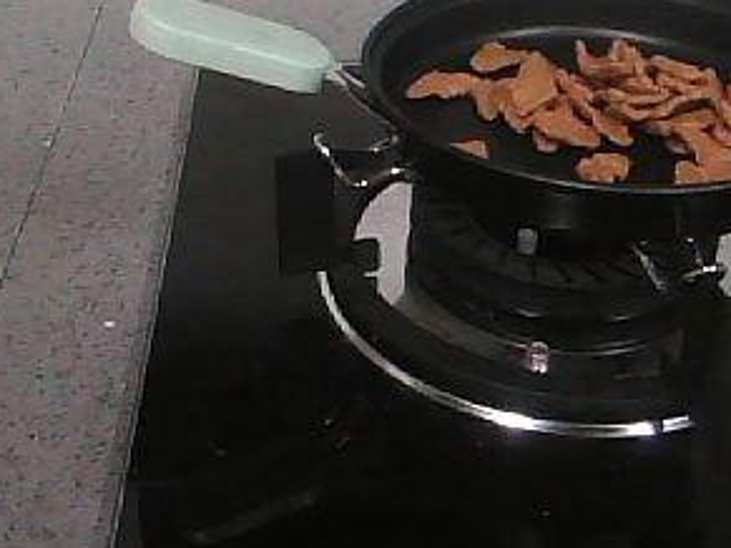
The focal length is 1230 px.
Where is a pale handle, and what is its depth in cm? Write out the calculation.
Position in the image: (182, 28)
Edges: (130, 14), (332, 69)
Size in pixels = sqrt((332 - 130)^2 + (69 - 14)^2) = 209 px
True size: about 6.5 cm
Depth = focal length * true size / size in pixels = 1230 * 6.5 / 209 = 38.3 cm
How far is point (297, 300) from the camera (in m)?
0.447
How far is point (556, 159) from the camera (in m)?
0.409
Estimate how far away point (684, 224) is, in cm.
36.0
